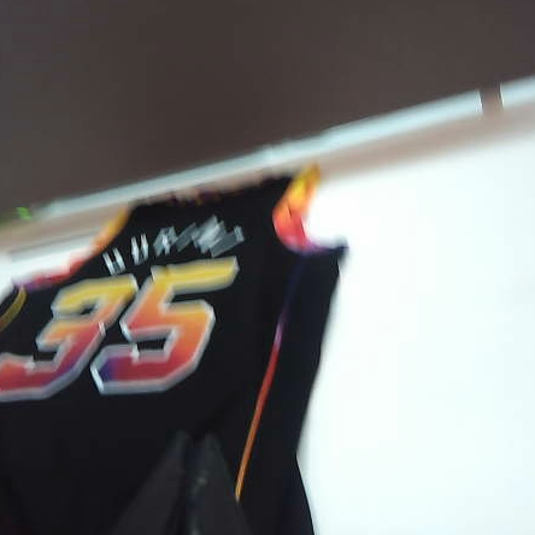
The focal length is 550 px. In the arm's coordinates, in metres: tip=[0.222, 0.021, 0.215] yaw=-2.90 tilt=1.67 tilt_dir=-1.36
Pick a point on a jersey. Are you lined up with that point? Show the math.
Jersey: pixel (136, 356)
Going straight down, the gripper lands: below the image
Error right in the image ~ -0.162 m
Error up in the image ~ 0.317 m
Image right, in the arm's axes = (cos(yaw), sin(yaw)) = (cos(-2.90), sin(-2.90)) = (-0.971, -0.239)
Image up, in the arm's axes = (-sin(yaw), cos(yaw)) = (0.239, -0.971)
Move = error right * image right + error up * image up = -0.162 * (-0.971, -0.239) + 0.317 * (0.239, -0.971) = (0.233, -0.269) m
Goal = tip + move = (0.222, 0.021) + (0.233, -0.269) = (0.455, -0.248) m
Distance to move = sqrt(0.233**2 + (-0.269)**2) = 0.356 m
Lined up (within 0.02 m)? 0.356 >= 0.02, so no
